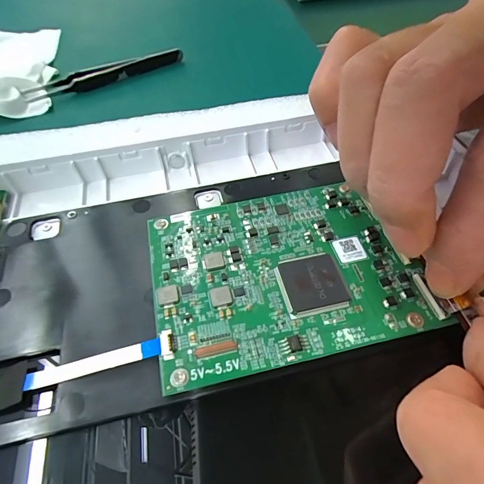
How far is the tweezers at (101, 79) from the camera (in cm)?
25.5
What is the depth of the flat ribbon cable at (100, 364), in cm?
10.8
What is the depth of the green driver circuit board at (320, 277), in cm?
12.6
